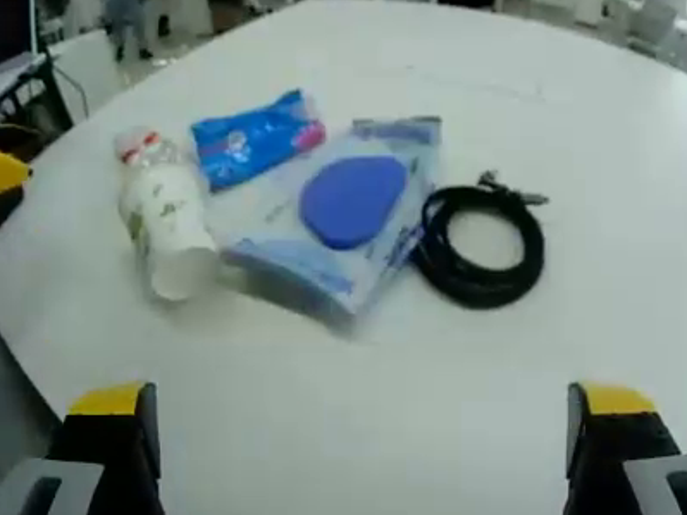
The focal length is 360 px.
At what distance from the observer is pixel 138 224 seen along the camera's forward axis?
8.68 inches

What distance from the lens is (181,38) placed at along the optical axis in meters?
3.657

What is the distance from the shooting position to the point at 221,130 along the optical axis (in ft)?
1.076

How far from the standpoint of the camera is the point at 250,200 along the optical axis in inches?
12.14

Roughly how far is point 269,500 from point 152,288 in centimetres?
14.7

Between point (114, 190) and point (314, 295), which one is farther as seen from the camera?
point (114, 190)

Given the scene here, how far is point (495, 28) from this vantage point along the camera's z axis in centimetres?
67.7

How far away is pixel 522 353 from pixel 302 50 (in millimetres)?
600

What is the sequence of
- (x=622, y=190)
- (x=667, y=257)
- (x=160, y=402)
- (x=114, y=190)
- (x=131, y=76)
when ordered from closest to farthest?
1. (x=160, y=402)
2. (x=667, y=257)
3. (x=622, y=190)
4. (x=114, y=190)
5. (x=131, y=76)

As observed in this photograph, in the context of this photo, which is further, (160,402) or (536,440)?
(160,402)

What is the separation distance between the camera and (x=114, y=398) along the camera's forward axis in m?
0.087

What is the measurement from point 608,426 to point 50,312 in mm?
361

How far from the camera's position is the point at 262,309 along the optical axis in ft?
0.773

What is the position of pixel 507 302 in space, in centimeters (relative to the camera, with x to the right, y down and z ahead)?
(10.6, 3.1, 22.2)

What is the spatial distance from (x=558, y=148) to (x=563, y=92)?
0.188 m

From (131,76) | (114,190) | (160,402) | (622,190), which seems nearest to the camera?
(160,402)

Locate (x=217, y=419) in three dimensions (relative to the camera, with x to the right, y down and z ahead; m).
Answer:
(-0.072, 0.094, 0.187)

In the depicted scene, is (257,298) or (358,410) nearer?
(358,410)

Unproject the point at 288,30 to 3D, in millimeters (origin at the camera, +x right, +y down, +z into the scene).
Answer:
(-129, -506, 701)

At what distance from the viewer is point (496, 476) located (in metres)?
0.154

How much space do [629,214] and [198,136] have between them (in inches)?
16.44

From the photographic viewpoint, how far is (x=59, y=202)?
0.340 metres

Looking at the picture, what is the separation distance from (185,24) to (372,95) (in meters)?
4.810
